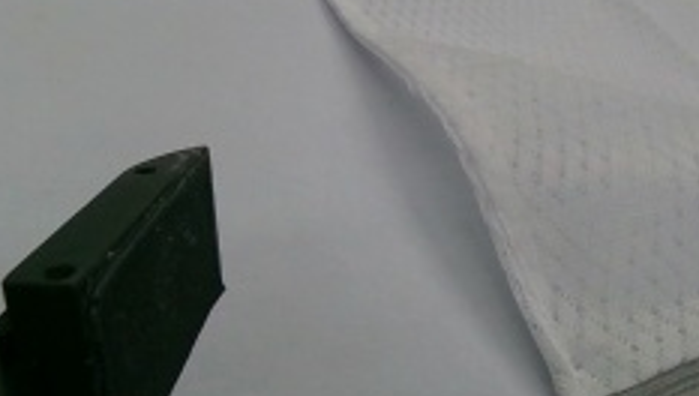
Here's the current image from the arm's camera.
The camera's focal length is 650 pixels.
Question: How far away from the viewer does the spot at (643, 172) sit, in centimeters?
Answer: 22.4 cm

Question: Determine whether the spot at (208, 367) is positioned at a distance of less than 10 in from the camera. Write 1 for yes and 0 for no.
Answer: 1

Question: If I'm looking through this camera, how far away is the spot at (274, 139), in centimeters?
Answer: 21.7 cm

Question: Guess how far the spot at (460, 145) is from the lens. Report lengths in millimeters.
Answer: 206 mm

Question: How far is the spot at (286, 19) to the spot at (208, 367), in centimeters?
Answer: 15.6 cm

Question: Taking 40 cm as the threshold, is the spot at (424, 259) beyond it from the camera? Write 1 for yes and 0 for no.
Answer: 0

